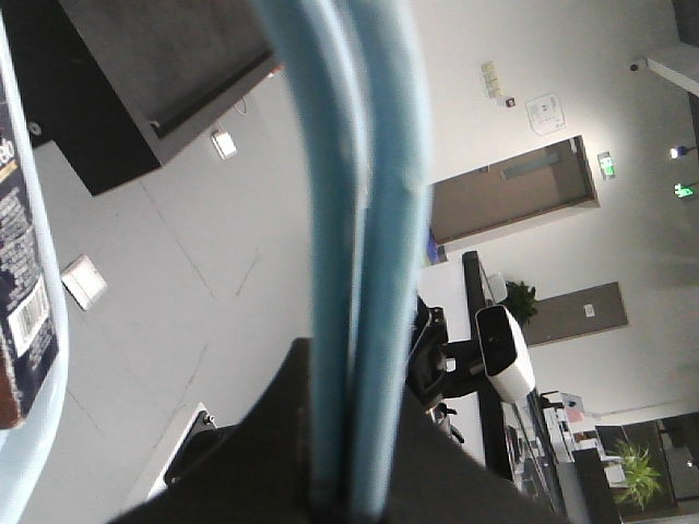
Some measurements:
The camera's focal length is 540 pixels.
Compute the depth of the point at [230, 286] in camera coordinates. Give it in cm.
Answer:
212.6
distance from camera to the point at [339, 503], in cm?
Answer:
7.4
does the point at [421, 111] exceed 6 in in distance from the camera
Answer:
no
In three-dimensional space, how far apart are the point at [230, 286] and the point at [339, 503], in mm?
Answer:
2099
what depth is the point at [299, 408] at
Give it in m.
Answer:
0.085
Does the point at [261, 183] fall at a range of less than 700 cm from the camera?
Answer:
yes
